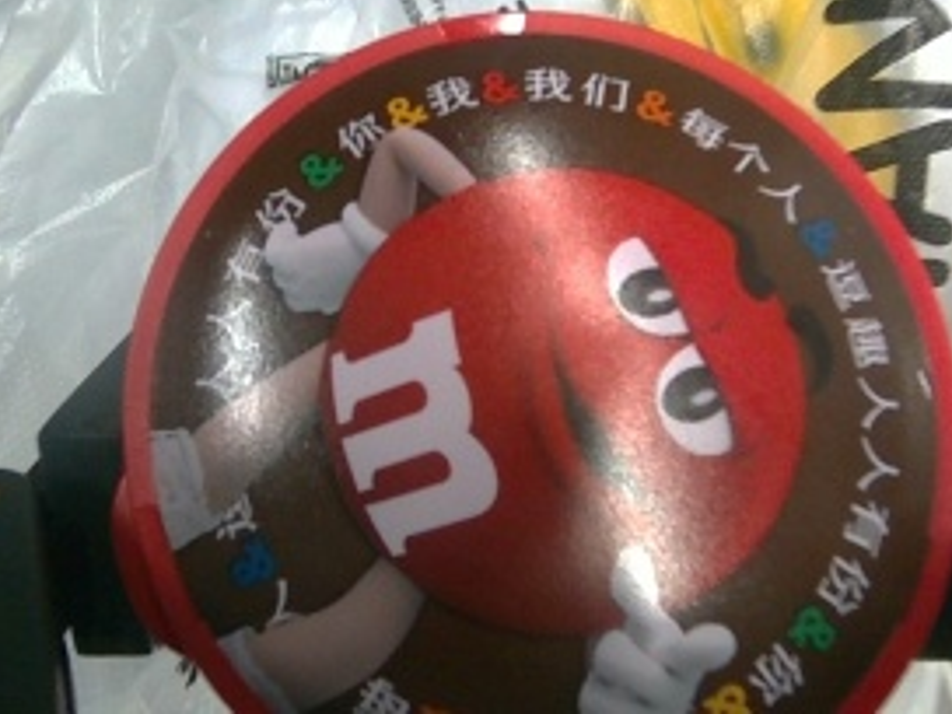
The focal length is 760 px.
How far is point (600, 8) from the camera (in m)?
0.199
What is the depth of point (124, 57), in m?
0.151
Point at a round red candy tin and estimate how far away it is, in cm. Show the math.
Pixel: (544, 425)
Edges: (131, 363), (950, 363)
Apparent size = 950 - 131 = 819 px
Physical size: about 5.7 cm
Distance = focal length * physical size / apparent size = 760 * 5.7 / 819 = 5.3 cm
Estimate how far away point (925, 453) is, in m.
0.051
